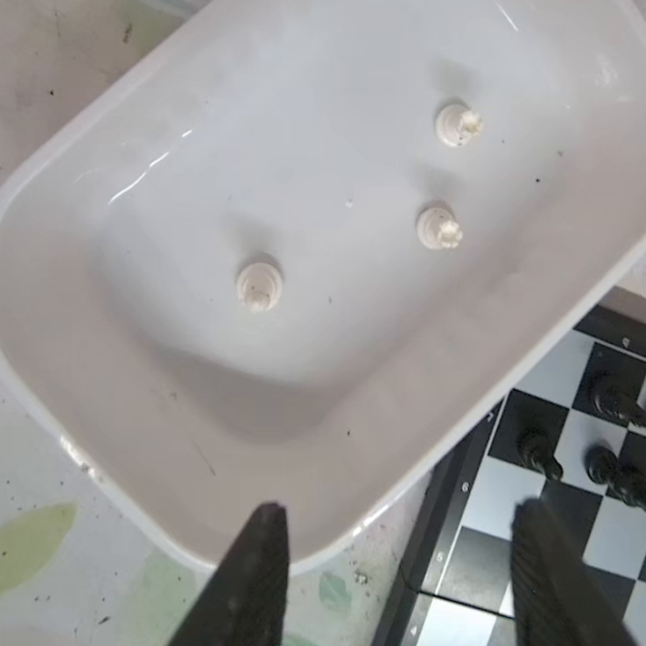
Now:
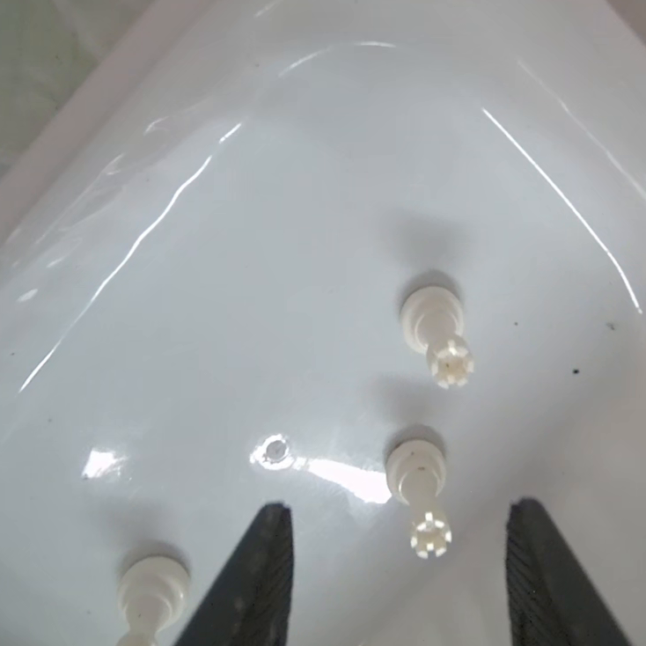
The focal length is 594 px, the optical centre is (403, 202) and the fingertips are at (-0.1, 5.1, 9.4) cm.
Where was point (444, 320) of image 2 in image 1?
[463, 123]
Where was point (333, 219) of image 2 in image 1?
[401, 55]
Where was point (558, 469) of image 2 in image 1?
[522, 240]
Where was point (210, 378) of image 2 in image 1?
[314, 146]
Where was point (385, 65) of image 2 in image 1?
out of view
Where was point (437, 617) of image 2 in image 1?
[447, 337]
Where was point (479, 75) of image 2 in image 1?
out of view
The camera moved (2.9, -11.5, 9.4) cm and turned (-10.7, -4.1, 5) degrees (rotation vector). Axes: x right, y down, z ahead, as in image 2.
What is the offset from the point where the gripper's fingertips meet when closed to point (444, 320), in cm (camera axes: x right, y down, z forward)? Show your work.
In image 1: (463, 123)
Lens distortion: small
Corrected for the turn = (463, 123) rotated by (10.7, 4.1, -5) degrees = (498, -3)
Shift in y = -3 − 320 = -323 px
Pixels from centre = -3 − 202 = -205 px
Depth = (focal length × move down − pixels from centre × move ahead) ÷ shift = (594 × (-11.5) − (-205) × 9.4) ÷ (-323) = (-6831 − (-1927)) ÷ (-323) = -4904 ÷ (-323) = 15.2 cm
Right of the camera ≈ 1.1 cm
Down from the camera ≈ 2.8 cm
From the fingertips = (right, down, depth) − fingertips = (1.1, 2.8, 15.2) − (-0.1, 5.1, 9.4) = (1.2, -2.3, 5.8) cm
Between the fingers? no
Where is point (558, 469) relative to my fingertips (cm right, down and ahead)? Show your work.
In image 1: (522, 240)
Lens distortion: small
Corrected for the turn = (522, 240) rotated by (10.7, 4.1, -5) degrees = (566, 116)
Shift in y = 116 − 469 = -353 px
Pixels from centre = 116 − 202 = -86 px
Depth = (focal length × move down − pixels from centre × move ahead) ÷ shift = (594 × (-11.5) − (-86) × 9.4) ÷ (-353) = (-6831 − (-808.4)) ÷ (-353) = -6022.6 ÷ (-353) = 17.1 cm
Right of the camera ≈ 4.5 cm
Down from the camera ≈ 7.2 cm
From the fingertips = (right, down, depth) − fingertips = (4.5, 7.2, 17.1) − (-0.1, 5.1, 9.4) = (4.6, 2.1, 7.7) cm
Between the fingers? no
